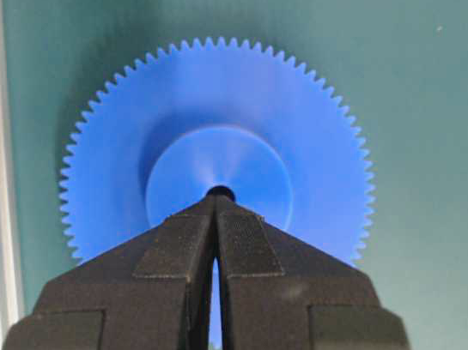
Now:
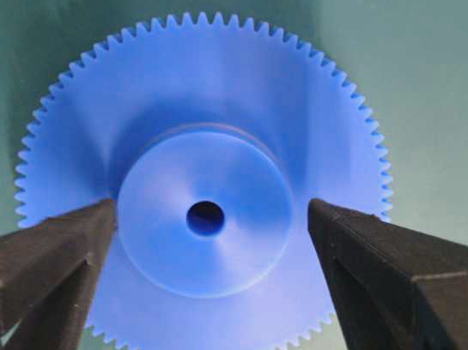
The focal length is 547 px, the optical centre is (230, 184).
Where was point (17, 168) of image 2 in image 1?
[64, 159]
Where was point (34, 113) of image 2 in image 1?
[83, 113]
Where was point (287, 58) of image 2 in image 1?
[288, 68]
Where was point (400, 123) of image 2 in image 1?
[381, 131]
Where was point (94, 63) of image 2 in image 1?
[136, 69]
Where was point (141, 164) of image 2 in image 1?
[172, 146]
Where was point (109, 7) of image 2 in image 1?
[147, 34]
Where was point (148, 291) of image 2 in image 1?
hidden
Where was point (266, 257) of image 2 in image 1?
hidden
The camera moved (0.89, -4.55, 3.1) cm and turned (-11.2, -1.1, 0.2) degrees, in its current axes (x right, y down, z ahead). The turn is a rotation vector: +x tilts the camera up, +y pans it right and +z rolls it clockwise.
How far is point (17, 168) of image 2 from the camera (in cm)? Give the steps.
Same point in image 1: (64, 159)
Lens distortion: small
Without the rotation = (64, 159) rotated by (11.2, 1.1, -0.2) degrees = (71, 51)
Shift in y = 51 - 168 = -117 px
Pixels from centre = 51 - 184 = -133 px
Depth = (focal length * move down - pixels from centre * move ahead) / shift = (547 * (-4.55) - (-133) * 3.1) / (-117) = (-2488.85 - (-412.3)) / (-117) = -2076.55 / (-117) = 17.7 cm
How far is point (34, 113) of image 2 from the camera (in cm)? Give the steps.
Same point in image 1: (83, 113)
Lens distortion: small
Without the rotation = (83, 113) rotated by (11.2, 1.1, -0.2) degrees = (87, 1)
Shift in y = 1 - 113 = -112 px
Pixels from centre = 1 - 184 = -183 px
Depth = (focal length * move down - pixels from centre * move ahead) / shift = (547 * (-4.55) - (-183) * 3.1) / (-112) = (-2488.85 - (-567.3)) / (-112) = -1921.55 / (-112) = 17.2 cm
